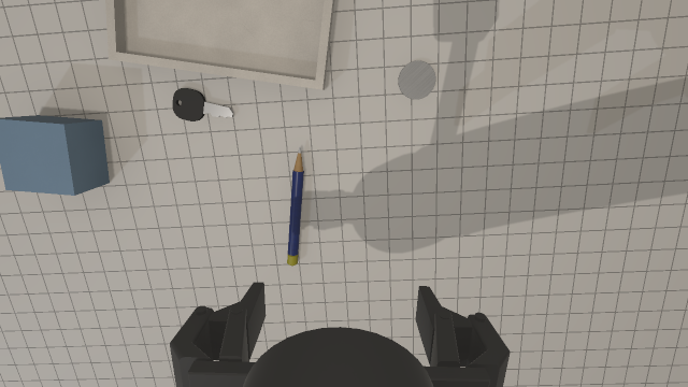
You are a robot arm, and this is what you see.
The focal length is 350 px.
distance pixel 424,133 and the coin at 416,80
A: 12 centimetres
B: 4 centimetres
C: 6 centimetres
B

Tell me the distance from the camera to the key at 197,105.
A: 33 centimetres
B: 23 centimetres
B

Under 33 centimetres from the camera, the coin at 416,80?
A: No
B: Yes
B

